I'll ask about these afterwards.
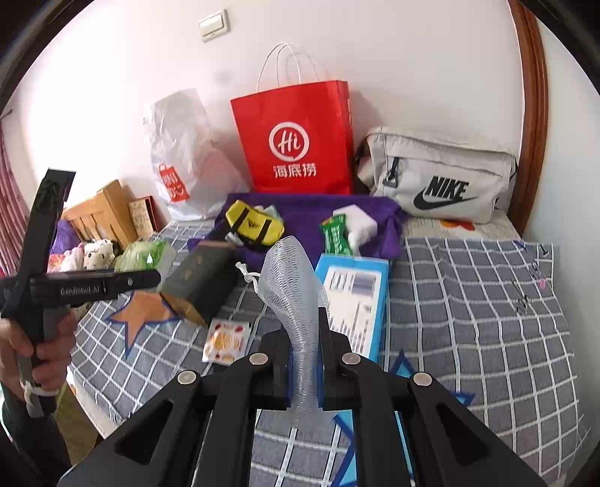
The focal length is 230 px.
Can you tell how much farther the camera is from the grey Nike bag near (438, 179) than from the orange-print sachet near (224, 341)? 97 millimeters
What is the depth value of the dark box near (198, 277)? 296 millimeters
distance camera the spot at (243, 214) 408 millimeters
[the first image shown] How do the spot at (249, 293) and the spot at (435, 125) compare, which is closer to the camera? The spot at (249, 293)
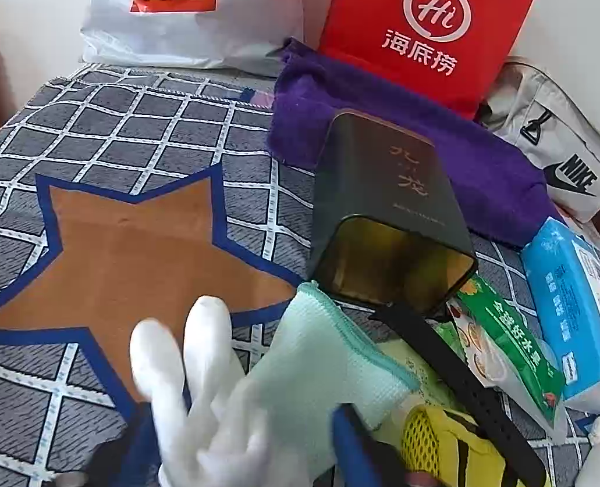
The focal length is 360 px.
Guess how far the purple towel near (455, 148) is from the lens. 416 millimeters
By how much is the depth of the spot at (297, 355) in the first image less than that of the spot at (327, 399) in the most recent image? 27 millimeters
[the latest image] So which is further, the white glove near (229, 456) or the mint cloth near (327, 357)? The mint cloth
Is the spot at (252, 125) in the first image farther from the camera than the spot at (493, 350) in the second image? Yes
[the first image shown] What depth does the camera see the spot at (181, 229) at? 533 millimeters
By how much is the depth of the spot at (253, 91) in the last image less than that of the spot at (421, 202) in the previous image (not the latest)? 58 millimeters
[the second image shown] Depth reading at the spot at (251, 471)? 93 millimeters
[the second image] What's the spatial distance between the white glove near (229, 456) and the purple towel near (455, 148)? 434 millimeters
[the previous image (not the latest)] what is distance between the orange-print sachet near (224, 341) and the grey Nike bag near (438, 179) 455 millimeters
